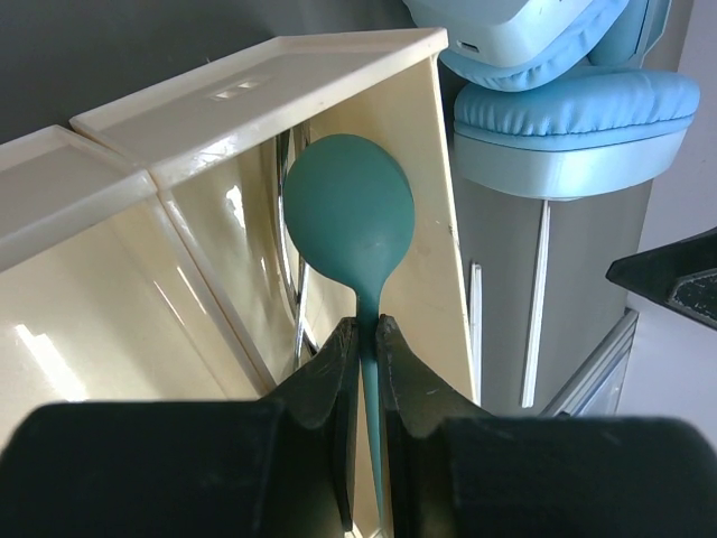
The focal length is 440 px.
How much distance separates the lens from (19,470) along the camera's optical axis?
1.26 inches

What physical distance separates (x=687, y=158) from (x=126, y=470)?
1.926ft

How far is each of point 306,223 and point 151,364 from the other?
85 mm

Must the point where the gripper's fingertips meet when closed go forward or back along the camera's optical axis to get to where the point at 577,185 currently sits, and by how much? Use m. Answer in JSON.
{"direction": "forward", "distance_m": 0.020}

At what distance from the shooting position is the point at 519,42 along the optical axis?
0.432 ft

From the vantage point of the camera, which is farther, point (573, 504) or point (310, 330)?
point (310, 330)

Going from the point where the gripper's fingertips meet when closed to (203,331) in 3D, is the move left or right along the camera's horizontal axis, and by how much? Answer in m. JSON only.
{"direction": "left", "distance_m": 0.062}

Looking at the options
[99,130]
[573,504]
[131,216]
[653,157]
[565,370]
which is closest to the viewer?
[573,504]

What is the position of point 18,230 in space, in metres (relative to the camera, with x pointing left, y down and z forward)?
(0.049, -0.006, 0.061)

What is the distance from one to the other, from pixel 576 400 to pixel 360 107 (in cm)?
57.6

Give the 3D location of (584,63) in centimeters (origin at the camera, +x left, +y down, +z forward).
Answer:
(-13.6, -12.7, 26.7)

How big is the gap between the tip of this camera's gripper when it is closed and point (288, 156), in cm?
7.0

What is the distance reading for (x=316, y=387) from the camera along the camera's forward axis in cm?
8.6

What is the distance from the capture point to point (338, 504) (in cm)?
6.7

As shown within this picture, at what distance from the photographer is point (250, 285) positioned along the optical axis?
17.6cm

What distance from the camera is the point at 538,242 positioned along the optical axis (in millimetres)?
344

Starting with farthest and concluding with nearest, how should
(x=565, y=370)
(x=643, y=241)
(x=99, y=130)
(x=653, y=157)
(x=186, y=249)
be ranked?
(x=643, y=241), (x=565, y=370), (x=653, y=157), (x=99, y=130), (x=186, y=249)

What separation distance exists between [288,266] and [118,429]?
0.152m

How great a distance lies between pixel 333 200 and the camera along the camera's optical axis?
12.2 cm

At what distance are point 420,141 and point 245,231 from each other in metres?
0.078

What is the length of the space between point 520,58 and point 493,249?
178 millimetres

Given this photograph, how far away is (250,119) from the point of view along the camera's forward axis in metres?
0.079

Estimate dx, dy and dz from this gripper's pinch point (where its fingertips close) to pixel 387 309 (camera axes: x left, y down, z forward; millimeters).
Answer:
(-9, -1, 50)

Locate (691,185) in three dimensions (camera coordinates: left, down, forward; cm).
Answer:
(-36.3, -9.3, 47.9)

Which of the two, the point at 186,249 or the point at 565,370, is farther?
the point at 565,370

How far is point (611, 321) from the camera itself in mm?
572

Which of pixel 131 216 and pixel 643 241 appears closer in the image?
pixel 131 216
